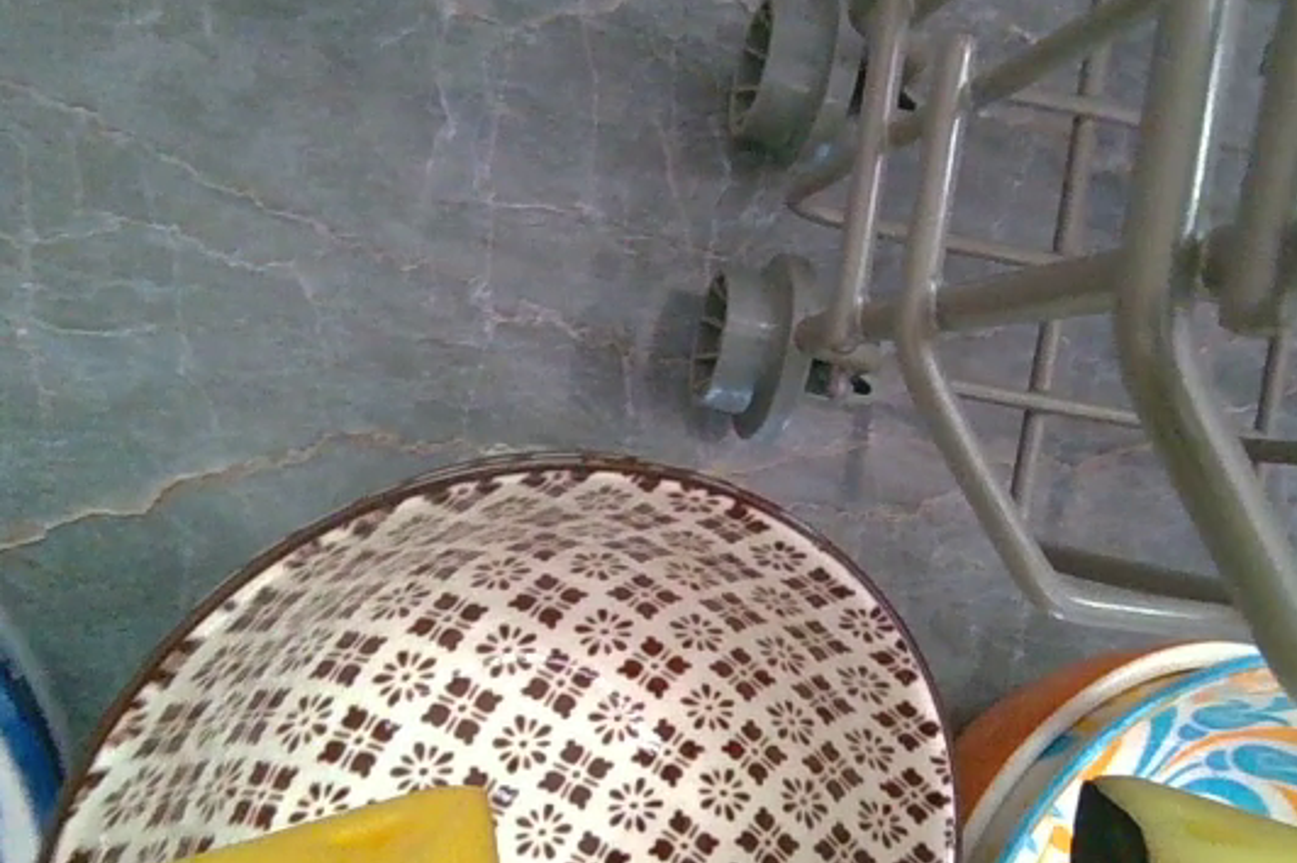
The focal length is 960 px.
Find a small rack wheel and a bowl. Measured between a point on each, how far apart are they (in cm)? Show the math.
Small rack wheel: at (744, 369), depth ~ 17.5 cm
Bowl: at (686, 703), depth ~ 17.4 cm
Difference across the image ~ 6.2 cm
Depth difference = 17.5 - 17.4 = 0.1 cm
Total distance = sqrt(difference across the image**2 + depth difference**2) = sqrt(6.2**2 + 0.1**2) = 6.2 cm
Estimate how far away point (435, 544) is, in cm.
13.1
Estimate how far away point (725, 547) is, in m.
0.137
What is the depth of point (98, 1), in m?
0.161
